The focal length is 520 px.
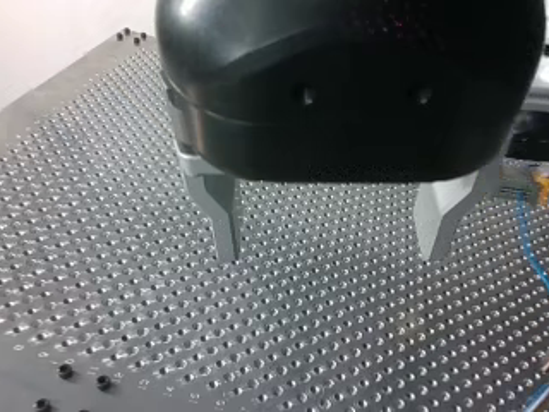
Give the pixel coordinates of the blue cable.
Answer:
(542, 278)

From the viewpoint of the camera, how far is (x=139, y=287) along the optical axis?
47.4 centimetres

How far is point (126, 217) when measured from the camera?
0.546 m

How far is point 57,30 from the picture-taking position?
1486mm

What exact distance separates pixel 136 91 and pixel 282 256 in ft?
1.237

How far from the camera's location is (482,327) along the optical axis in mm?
509

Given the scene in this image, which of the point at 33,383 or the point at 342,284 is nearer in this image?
the point at 33,383

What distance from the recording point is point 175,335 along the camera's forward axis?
43.8cm

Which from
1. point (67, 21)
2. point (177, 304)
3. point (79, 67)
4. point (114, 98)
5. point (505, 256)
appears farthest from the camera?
point (67, 21)

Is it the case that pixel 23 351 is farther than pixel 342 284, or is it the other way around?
pixel 342 284

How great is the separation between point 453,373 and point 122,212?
36.3 cm

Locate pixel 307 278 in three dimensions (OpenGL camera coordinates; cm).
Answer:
(3.4, -7.3, -52.0)

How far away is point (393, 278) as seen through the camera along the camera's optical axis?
1.781ft

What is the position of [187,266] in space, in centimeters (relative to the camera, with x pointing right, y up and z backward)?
(-8.4, -5.9, -51.0)

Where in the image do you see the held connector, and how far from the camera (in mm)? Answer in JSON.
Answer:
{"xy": [524, 181], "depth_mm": 506}

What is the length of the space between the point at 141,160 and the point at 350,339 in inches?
13.06

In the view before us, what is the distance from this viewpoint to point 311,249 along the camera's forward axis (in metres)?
0.559

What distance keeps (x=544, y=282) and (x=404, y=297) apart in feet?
0.610

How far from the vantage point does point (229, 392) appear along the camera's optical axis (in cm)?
40.5
